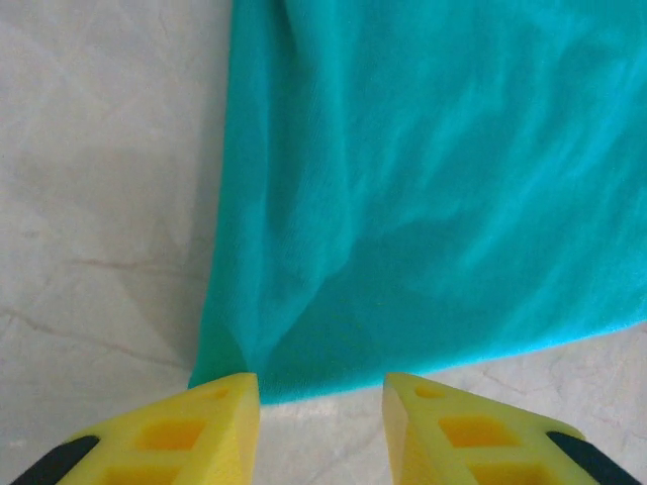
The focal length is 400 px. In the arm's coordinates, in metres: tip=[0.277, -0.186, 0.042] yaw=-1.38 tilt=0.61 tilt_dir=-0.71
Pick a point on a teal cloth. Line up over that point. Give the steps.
Teal cloth: pixel (426, 202)
Where the gripper would land: (290, 368)
Error right in the image ≈ 0.047 m
Error up in the image ≈ 0.045 m
Image right, in the arm's axes = (cos(yaw), sin(yaw)) = (cos(-1.38), sin(-1.38)) = (0.190, -0.982)
Image up, in the arm's axes = (-sin(yaw), cos(yaw)) = (0.982, 0.190)
Move = error right × image right + error up × image up = 0.047 × (0.190, -0.982) + 0.045 × (0.982, 0.190) = (0.053, -0.038) m
New position = tip + move = (0.277, -0.186) + (0.053, -0.038) = (0.330, -0.224) m
Distance to move = √(0.053² + (-0.038)²) = 0.065 m
Lined up before moving (within 0.02 m)? 0.065 ≥ 0.02, so no
